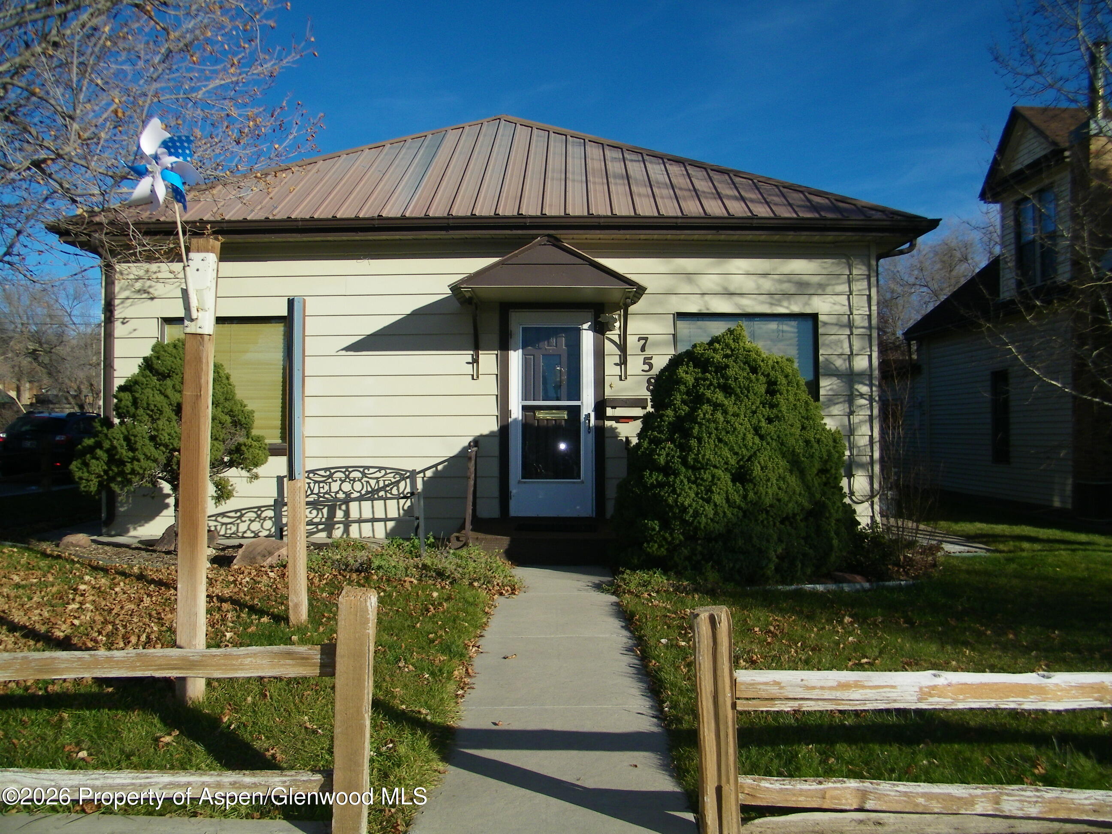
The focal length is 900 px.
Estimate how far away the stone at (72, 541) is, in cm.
821.8
